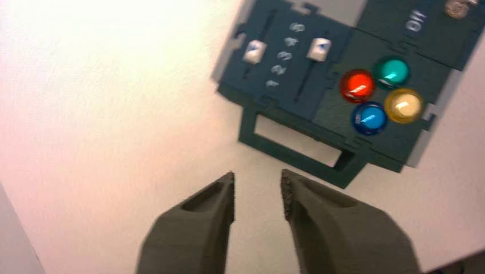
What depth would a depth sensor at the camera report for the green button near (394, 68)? About 227 mm
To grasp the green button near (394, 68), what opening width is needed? About 25 mm
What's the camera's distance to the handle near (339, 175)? About 245 mm
